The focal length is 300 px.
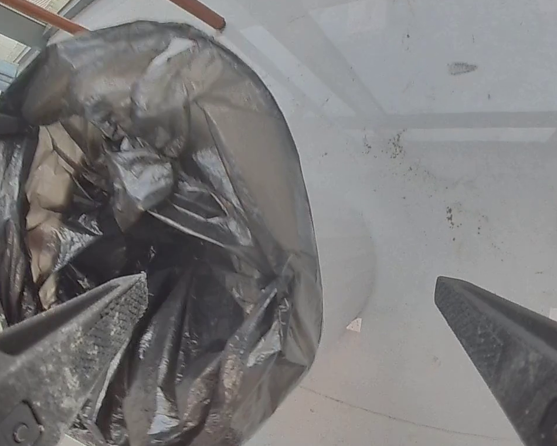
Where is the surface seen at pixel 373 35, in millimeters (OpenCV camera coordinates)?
(125, -236, 329)

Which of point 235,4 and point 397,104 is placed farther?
point 235,4

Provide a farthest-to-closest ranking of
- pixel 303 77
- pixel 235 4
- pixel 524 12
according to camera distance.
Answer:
1. pixel 235 4
2. pixel 303 77
3. pixel 524 12

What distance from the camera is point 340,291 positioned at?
14.04 inches

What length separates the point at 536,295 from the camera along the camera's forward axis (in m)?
0.243

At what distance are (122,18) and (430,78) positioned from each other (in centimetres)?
94.3

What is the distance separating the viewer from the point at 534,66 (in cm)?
22.8

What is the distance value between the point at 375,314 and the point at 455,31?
0.340 m

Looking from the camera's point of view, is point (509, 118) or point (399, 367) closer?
point (509, 118)

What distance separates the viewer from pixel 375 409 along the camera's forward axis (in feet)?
1.084

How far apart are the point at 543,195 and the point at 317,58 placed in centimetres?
32.7

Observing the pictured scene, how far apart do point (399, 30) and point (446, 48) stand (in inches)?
2.64

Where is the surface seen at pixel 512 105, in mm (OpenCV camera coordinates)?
(245, -108, 247)

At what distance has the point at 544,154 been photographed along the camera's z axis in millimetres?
234

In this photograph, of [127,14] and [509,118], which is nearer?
[509,118]

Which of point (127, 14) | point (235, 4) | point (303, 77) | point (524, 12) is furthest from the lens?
point (127, 14)

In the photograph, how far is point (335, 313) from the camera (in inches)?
14.17

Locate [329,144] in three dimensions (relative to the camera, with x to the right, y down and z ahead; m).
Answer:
(0.064, -0.096, 0.366)

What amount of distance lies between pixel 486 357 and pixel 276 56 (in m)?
0.454

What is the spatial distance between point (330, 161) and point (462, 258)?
0.187 meters

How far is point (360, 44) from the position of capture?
340 mm

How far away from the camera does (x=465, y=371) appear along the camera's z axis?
280 mm

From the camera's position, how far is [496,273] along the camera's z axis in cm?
26.5
